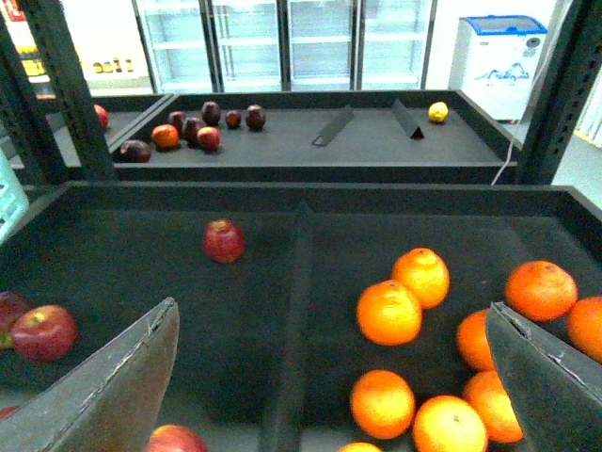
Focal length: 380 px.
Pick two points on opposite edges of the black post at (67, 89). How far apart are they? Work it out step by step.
Actual span: about 6.9 cm
Edge pixels: (56, 94), (85, 83)
Apparent span = sqrt((85 - 56)^2 + (94 - 83)^2) = 31 px
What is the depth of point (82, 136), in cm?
89.9
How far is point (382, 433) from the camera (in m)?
0.42
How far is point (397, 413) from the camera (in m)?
0.42
